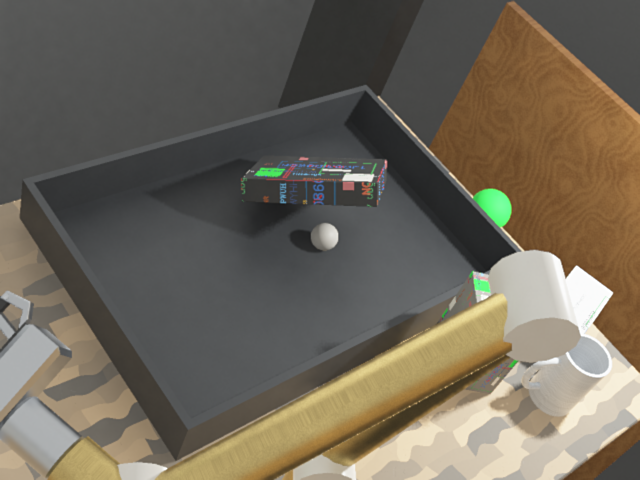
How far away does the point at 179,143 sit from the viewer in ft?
4.135

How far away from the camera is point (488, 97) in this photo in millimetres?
1753

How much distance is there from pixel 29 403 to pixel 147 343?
436 mm

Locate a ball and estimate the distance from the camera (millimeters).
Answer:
[324, 236], 1277 millimeters

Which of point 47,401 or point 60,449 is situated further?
point 47,401

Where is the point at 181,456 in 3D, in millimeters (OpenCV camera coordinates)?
(-160, 250, 1025)

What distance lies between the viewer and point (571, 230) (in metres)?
1.696

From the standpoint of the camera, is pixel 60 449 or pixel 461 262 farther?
pixel 461 262

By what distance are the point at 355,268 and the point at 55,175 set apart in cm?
44.0

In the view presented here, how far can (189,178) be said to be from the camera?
1319mm

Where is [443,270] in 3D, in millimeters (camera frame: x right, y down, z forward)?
(188, 46, 1353)

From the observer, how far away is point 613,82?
12.216 ft

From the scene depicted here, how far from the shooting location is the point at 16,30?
111.23 inches

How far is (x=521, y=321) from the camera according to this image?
0.659 m

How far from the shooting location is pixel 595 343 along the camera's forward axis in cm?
120.8

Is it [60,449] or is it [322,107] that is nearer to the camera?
[60,449]

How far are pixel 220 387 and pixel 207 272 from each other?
7.09 inches

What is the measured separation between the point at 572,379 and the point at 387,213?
1.279 ft
